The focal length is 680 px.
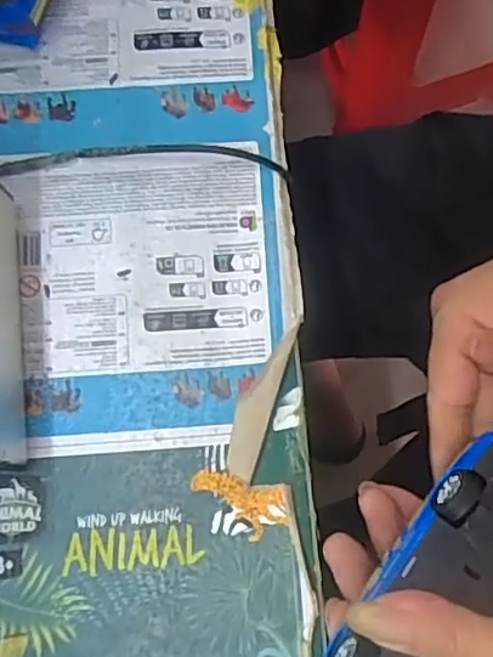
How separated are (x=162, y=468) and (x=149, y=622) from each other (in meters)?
0.064

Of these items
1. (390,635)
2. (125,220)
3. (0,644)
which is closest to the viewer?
(390,635)

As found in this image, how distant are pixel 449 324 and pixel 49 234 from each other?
0.188 metres

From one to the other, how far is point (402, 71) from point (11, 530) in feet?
2.725

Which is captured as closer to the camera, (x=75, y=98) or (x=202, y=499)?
(x=202, y=499)

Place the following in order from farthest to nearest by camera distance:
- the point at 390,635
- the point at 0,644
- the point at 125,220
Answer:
the point at 125,220 → the point at 0,644 → the point at 390,635

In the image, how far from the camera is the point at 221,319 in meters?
0.315

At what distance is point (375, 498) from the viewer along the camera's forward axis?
0.938 ft

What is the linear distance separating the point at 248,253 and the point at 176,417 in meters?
0.082

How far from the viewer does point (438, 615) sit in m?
0.240

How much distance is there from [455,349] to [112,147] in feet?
0.603

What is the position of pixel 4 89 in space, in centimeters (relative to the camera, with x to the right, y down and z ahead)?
(-11.8, -11.7, 34.4)

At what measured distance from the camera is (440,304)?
0.299 metres

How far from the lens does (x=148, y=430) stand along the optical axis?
0.306 meters

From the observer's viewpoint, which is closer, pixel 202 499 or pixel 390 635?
pixel 390 635

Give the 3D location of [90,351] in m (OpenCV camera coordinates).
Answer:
(-0.070, 0.011, 0.314)

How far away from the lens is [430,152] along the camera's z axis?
0.511m

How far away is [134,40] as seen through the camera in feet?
1.126

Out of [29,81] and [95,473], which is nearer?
[95,473]

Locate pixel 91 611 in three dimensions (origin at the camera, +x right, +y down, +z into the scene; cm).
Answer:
(-6.5, 11.9, 29.0)

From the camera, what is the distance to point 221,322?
315 millimetres

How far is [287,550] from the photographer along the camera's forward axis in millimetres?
292

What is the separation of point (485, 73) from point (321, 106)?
10.15 inches
